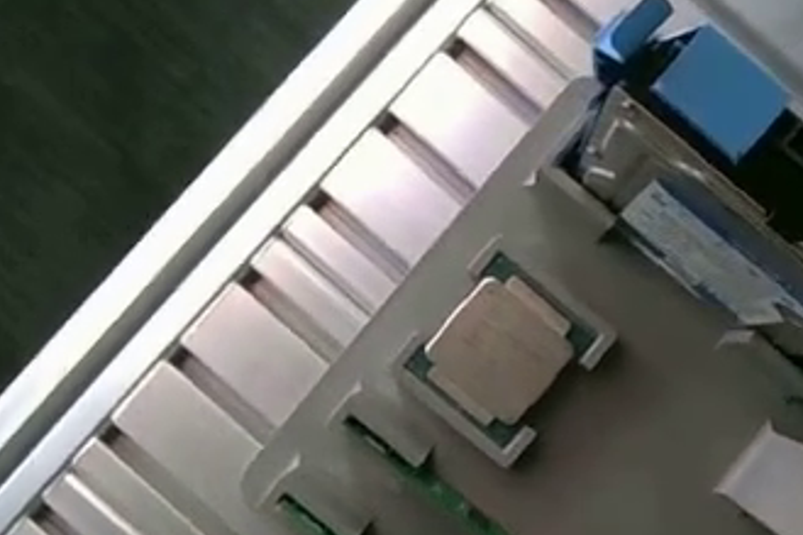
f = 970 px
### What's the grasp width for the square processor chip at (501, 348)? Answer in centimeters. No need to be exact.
I'd say 4 cm.

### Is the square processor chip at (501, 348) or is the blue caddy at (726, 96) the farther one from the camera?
The square processor chip is further.

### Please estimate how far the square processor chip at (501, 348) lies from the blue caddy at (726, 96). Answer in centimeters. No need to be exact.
It comes to 16 cm.

